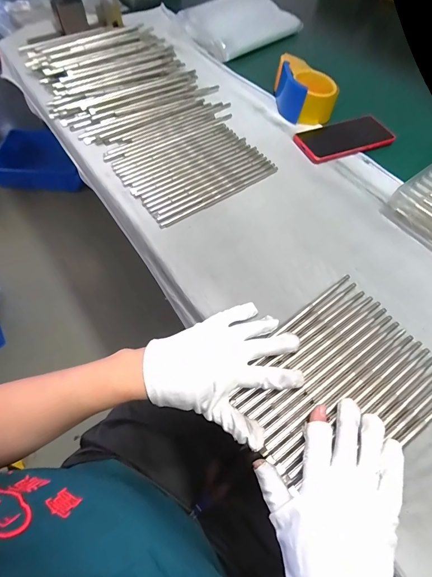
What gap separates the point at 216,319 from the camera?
361 millimetres

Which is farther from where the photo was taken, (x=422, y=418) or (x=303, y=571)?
(x=422, y=418)

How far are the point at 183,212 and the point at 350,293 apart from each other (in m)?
0.249

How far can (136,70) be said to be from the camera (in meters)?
0.602

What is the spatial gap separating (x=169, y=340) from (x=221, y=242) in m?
0.162

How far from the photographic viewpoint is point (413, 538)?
271 millimetres

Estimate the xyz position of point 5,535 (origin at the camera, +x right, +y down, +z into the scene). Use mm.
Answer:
(-114, 134, 174)

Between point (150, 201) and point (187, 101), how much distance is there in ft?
0.811

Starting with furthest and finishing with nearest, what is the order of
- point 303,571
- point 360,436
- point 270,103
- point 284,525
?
1. point 270,103
2. point 360,436
3. point 284,525
4. point 303,571

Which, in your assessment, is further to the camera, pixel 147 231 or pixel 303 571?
pixel 147 231

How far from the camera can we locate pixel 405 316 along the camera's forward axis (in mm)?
378

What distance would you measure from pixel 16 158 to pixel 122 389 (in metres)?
1.576

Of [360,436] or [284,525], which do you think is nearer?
[284,525]

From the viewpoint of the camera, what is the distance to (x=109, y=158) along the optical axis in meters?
0.515

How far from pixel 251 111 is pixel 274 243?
0.992 feet

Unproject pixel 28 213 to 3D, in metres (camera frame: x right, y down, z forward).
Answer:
(-0.832, -0.332, 1.432)

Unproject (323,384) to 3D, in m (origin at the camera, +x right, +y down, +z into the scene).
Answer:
(0.111, 0.100, 0.334)

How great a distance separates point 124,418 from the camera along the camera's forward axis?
466 mm

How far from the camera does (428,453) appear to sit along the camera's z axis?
30.3 centimetres

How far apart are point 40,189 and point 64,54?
3.159 feet

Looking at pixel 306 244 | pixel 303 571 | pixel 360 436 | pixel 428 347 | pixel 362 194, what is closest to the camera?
pixel 303 571

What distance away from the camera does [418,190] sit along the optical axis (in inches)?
17.44

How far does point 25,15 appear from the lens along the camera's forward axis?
73.8cm
